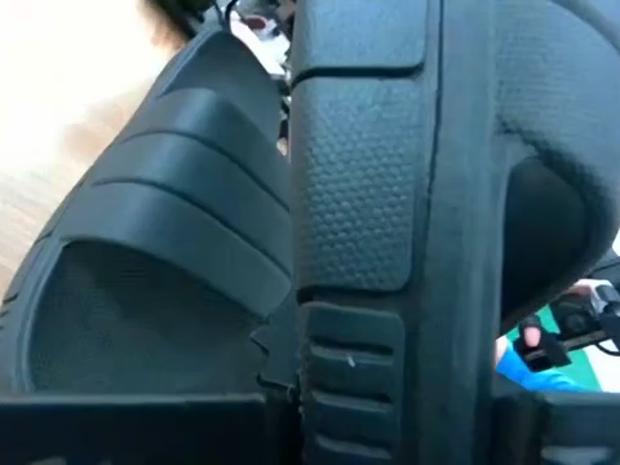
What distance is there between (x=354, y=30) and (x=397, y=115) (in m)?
0.016

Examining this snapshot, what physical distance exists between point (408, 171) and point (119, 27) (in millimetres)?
502

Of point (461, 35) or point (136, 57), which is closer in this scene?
point (461, 35)

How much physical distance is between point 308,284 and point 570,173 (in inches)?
1.84

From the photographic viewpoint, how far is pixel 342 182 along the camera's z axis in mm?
64

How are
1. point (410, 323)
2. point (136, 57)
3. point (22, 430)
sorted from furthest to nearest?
point (136, 57), point (410, 323), point (22, 430)

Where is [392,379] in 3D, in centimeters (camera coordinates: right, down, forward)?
(1.2, 2.1, 6.1)

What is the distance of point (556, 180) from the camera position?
70mm

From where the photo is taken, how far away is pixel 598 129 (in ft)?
0.232

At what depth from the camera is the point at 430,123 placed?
0.063 meters

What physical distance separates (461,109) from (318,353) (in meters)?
0.043

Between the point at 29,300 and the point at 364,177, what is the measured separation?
0.372ft

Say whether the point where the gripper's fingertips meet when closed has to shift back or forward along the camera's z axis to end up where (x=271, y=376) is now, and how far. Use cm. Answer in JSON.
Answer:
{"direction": "back", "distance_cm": 4.8}

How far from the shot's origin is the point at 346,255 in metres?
0.063

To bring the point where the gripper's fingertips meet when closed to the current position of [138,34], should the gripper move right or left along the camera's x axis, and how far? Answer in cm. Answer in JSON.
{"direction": "left", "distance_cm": 20.5}

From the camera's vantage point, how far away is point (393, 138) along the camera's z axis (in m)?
0.063

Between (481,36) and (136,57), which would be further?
(136,57)

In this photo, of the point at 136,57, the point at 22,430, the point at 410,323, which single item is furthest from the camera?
the point at 136,57

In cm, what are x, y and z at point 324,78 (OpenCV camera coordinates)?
(0.2, -2.4, 6.6)

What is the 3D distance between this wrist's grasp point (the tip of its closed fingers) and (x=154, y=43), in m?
0.497

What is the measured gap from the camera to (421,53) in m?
0.065

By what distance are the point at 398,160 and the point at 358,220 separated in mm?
11

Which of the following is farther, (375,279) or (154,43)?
(154,43)

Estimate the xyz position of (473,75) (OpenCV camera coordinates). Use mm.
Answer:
(25, -24, 65)

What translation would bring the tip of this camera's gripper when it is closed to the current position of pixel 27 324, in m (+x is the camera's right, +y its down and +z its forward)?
(-0.090, 0.007, 0.010)

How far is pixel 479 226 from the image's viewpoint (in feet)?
0.201

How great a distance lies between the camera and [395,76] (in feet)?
0.213
